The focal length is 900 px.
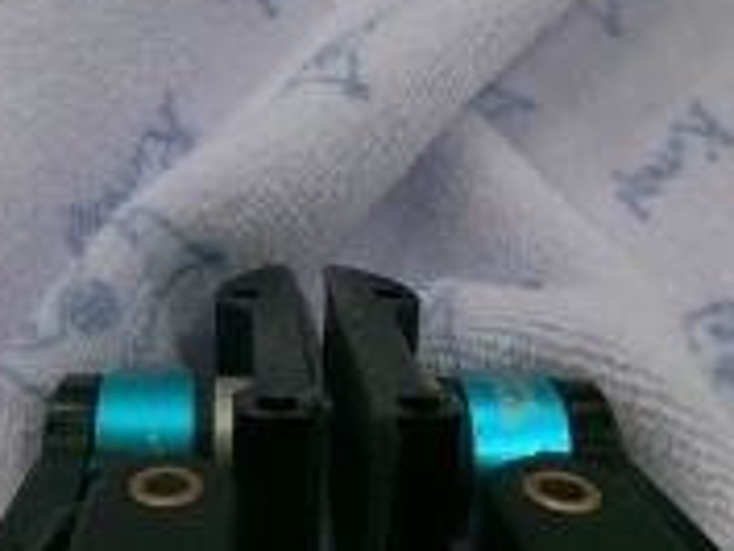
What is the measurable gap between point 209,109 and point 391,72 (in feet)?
0.090

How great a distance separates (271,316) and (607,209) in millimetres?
74

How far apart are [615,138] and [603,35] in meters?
0.021

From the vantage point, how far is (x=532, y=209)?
13.1cm

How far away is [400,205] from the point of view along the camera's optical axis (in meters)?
0.136

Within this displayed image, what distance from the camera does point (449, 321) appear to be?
0.350 feet

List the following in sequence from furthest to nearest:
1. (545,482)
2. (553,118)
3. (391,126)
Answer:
(553,118), (391,126), (545,482)

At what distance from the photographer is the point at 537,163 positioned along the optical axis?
150 millimetres

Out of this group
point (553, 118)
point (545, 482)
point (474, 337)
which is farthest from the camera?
point (553, 118)

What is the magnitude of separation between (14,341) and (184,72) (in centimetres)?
5.4

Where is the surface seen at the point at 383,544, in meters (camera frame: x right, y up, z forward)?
(0.001, -0.024, 0.080)

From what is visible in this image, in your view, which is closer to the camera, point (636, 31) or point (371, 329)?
point (371, 329)

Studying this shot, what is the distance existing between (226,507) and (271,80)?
3.39 inches

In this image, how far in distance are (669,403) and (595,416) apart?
16mm

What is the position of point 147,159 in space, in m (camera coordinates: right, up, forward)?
(-0.031, 0.016, 0.124)

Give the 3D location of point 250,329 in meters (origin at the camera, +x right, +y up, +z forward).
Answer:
(-0.012, -0.006, 0.094)

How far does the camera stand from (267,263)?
0.377 ft

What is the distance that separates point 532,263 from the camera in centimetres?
12.6

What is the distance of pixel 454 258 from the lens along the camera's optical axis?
131mm

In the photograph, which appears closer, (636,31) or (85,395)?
(85,395)

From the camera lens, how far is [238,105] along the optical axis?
0.136m

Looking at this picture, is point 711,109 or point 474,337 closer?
point 474,337

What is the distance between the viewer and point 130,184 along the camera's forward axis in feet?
0.397
